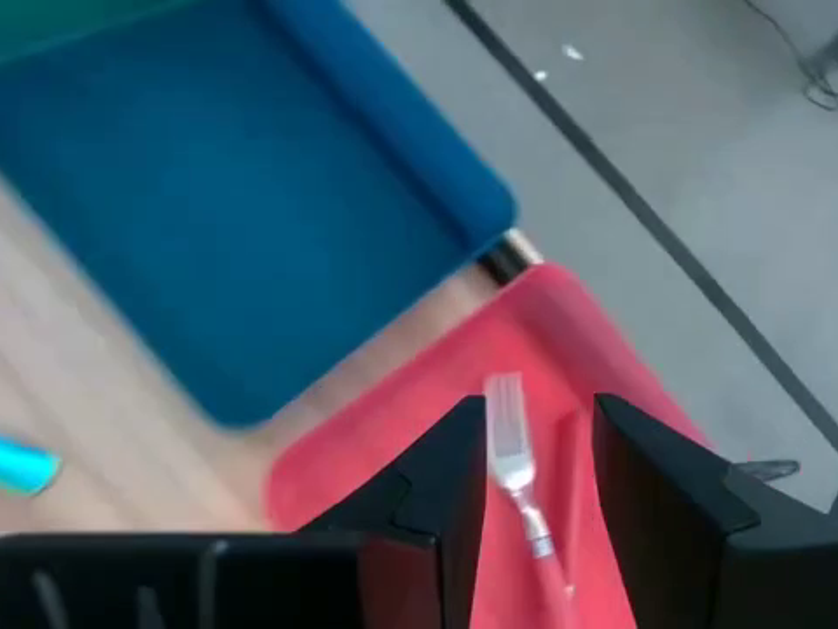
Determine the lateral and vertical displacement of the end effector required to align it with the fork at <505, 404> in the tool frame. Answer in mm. Left by 4 millimetres, down by 105 millimetres.
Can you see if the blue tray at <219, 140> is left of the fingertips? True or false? True.
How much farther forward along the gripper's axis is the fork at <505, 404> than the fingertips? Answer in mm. Approx. 192 millimetres.
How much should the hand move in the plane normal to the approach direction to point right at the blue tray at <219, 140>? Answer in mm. Left by 168 millimetres, up by 38 millimetres.
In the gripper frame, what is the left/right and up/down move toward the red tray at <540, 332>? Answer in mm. Right by 18 millimetres, down by 73 millimetres.
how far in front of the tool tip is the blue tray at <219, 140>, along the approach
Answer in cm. Approx. 24.1 centimetres.
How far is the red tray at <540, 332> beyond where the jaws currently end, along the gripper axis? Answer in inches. Approx. 8.8 inches.
